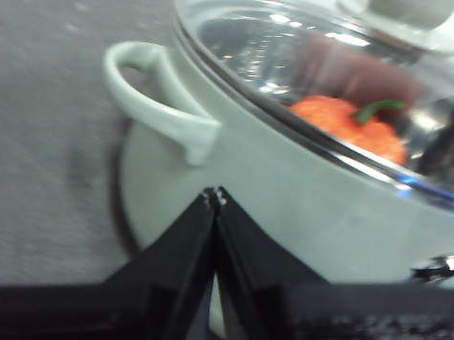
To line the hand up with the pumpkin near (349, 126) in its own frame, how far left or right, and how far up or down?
Right by 8.8 cm, then down by 3.3 cm.
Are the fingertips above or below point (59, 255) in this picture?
Above.
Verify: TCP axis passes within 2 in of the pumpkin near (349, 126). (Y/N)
N.
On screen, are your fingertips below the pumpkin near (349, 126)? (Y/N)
Y.
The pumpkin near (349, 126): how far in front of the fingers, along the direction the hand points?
Approx. 14.3 cm.
